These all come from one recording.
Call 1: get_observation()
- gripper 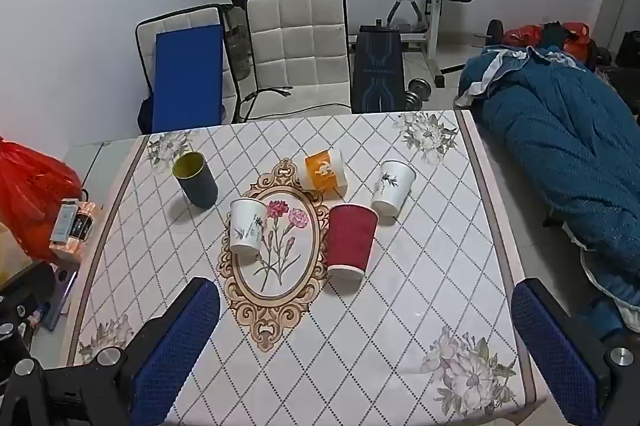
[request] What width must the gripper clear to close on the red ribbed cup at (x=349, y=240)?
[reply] 7.3 centimetres.
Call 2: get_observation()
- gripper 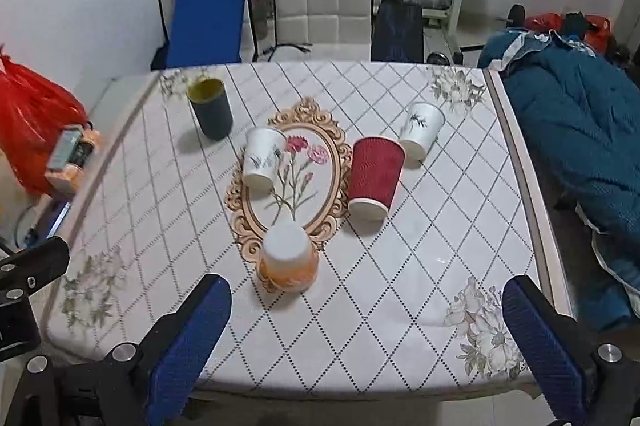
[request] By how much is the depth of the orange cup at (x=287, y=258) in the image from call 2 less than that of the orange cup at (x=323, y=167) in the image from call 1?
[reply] 25.0 centimetres.
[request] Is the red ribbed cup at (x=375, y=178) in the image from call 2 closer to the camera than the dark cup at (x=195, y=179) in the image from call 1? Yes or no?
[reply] Yes.
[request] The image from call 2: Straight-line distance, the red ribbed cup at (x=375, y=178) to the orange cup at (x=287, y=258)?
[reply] 18.4 centimetres.
